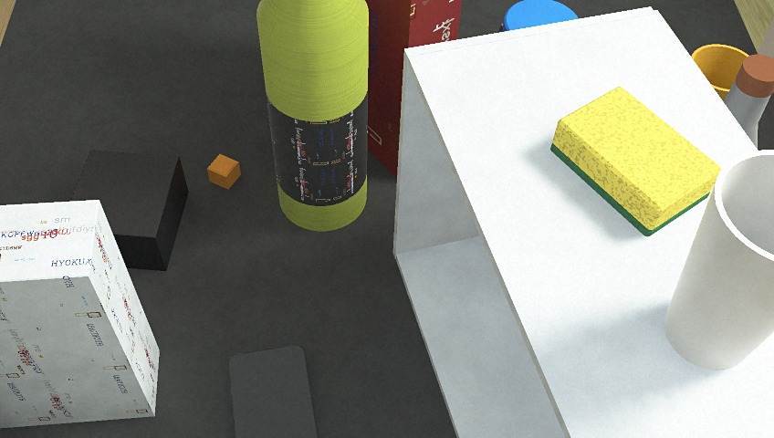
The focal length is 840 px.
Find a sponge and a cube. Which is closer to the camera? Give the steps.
Sponge: pixel (634, 160), depth ~ 50.9 cm
Cube: pixel (224, 172), depth ~ 83.5 cm
Compare the depths: 50.9 < 83.5
Closer: sponge
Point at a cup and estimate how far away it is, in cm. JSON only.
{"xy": [728, 270], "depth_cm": 38.6}
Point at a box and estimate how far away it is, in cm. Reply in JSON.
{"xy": [137, 203], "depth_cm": 76.8}
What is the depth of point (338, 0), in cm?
62.9
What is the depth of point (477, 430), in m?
0.70
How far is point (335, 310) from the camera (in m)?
0.77
